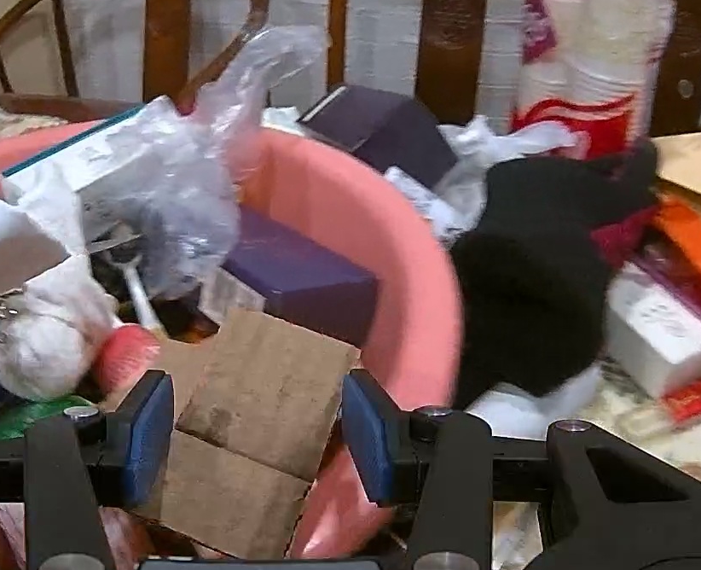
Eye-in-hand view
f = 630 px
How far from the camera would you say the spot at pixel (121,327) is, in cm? 24.1
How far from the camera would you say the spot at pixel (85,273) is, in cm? 22.6
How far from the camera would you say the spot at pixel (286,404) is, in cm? 14.4
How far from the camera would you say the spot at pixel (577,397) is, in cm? 30.8
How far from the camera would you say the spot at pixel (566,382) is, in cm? 29.5
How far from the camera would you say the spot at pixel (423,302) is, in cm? 24.8
